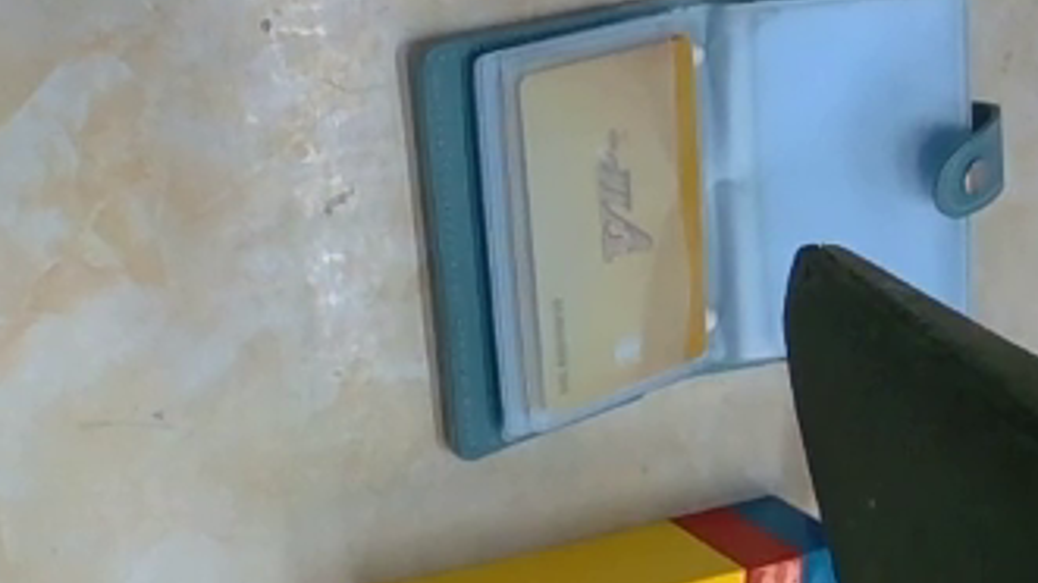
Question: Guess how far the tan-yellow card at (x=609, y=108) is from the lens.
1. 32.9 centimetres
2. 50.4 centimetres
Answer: 1

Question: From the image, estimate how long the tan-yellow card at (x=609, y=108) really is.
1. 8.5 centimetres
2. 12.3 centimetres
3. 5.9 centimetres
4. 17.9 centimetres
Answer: 1

